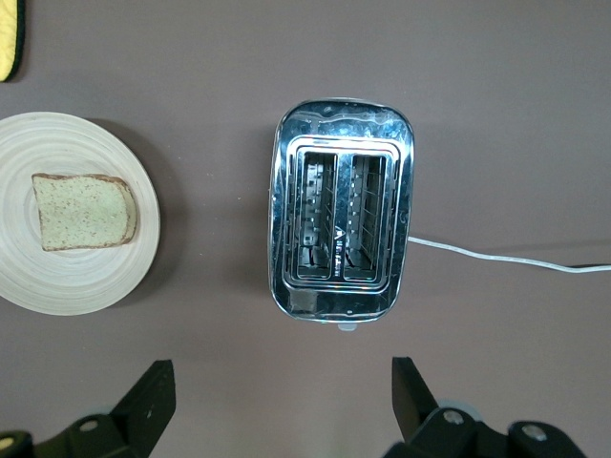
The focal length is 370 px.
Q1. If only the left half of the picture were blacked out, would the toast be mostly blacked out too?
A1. Yes.

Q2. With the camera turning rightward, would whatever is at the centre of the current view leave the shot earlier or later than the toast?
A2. Later.

